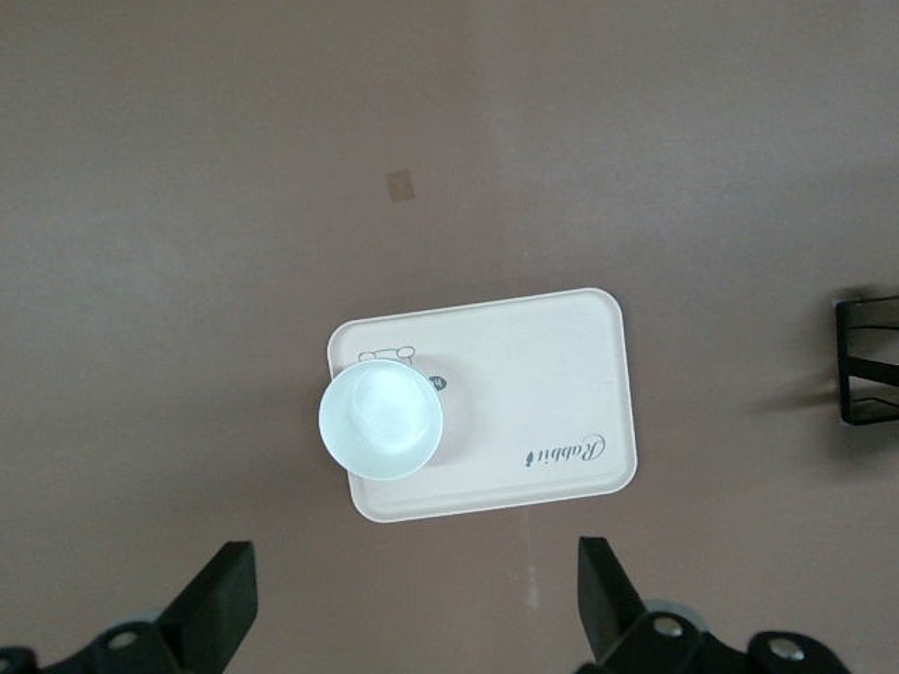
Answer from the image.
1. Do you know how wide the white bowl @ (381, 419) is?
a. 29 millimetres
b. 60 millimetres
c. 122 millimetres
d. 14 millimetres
c
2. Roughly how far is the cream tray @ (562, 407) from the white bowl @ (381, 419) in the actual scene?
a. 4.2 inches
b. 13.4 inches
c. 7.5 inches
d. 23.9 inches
c
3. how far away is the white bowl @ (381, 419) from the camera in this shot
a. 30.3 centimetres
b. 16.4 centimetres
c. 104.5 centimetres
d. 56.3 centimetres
d
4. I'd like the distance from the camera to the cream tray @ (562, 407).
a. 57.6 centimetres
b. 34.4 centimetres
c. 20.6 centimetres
a
